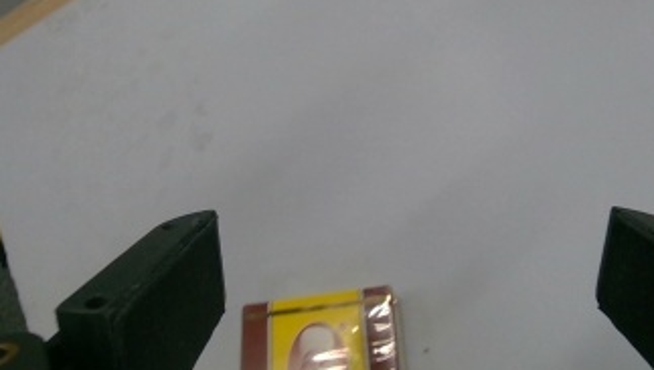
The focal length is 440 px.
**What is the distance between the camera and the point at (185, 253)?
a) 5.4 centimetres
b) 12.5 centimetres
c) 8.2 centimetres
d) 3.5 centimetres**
c

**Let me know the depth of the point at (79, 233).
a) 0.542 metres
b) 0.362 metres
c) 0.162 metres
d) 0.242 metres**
d

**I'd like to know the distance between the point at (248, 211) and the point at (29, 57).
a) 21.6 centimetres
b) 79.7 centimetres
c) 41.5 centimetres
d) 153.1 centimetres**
a

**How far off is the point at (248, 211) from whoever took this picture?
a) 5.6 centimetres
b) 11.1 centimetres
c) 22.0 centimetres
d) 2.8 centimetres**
c

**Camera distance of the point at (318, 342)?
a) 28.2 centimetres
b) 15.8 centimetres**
b

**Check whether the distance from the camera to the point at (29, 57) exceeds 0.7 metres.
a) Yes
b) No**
b

